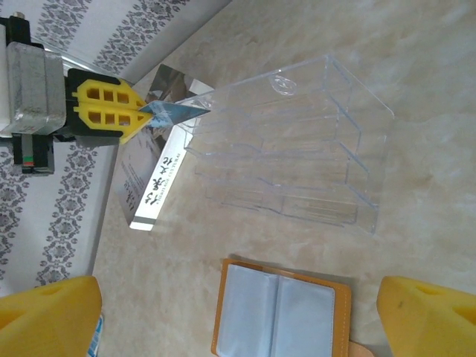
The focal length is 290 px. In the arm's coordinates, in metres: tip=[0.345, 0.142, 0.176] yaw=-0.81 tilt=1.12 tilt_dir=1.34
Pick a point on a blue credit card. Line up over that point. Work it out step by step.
Blue credit card: pixel (175, 111)
Going straight down, the gripper lands at: (424, 296)
Offset right in the image ~ -0.120 m
Offset up in the image ~ 0.153 m
Image right, in the arm's axes = (cos(yaw), sin(yaw)) = (cos(-0.81), sin(-0.81)) = (0.689, -0.724)
Image up, in the arm's axes = (-sin(yaw), cos(yaw)) = (0.724, 0.689)
Move = offset right * image right + offset up * image up = -0.120 * (0.689, -0.724) + 0.153 * (0.724, 0.689) = (0.028, 0.192) m
Target = tip + move = (0.345, 0.142) + (0.028, 0.192) = (0.373, 0.334) m
Length of the move = sqrt(0.028**2 + 0.192**2) = 0.194 m
Lined up before moving (within 0.02 m)? 0.194 >= 0.02, so no
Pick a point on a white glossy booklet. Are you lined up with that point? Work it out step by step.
White glossy booklet: pixel (149, 178)
Going straight down, the gripper lands at: (424, 296)
Offset right in the image ~ -0.353 m
Offset up in the image ~ 0.189 m
Image right, in the arm's axes = (cos(yaw), sin(yaw)) = (cos(-0.81), sin(-0.81)) = (0.689, -0.724)
Image up, in the arm's axes = (-sin(yaw), cos(yaw)) = (0.724, 0.689)
Move = offset right * image right + offset up * image up = -0.353 * (0.689, -0.724) + 0.189 * (0.724, 0.689) = (-0.106, 0.386) m
Target = tip + move = (0.345, 0.142) + (-0.106, 0.386) = (0.239, 0.528) m
Length of the move = sqrt((-0.106)**2 + 0.386**2) = 0.400 m
Lined up (within 0.02 m)? 0.400 >= 0.02, so no
